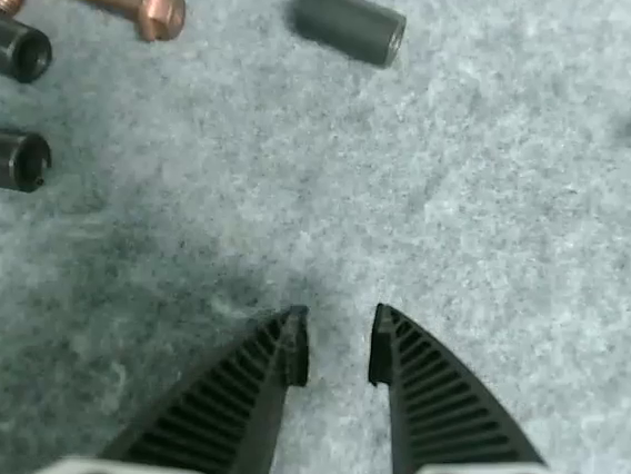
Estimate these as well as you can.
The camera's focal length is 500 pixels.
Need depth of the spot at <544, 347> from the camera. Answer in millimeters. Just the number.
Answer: 148
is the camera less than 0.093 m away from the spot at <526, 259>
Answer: No
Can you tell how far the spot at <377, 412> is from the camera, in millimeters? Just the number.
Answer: 143
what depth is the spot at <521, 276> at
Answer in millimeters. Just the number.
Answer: 154
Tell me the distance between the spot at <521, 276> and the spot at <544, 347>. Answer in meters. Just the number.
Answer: 0.022
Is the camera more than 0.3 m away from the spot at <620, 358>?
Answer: No
